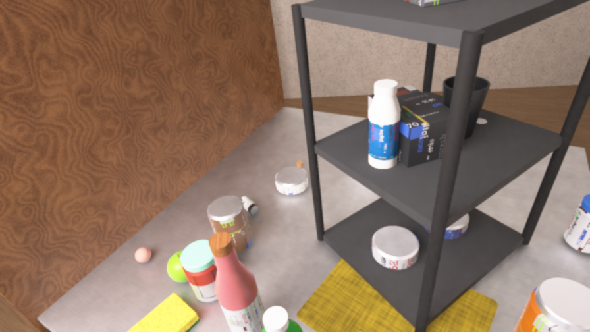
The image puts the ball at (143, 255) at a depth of twenty-eight inches.
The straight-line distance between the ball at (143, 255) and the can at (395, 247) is twenty inches.
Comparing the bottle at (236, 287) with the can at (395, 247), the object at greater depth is the can.
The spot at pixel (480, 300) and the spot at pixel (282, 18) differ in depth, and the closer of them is the spot at pixel (480, 300).
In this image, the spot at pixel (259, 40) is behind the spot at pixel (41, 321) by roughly seventeen inches.
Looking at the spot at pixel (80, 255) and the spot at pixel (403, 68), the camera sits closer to the spot at pixel (80, 255).
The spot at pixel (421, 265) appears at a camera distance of twenty-five inches.
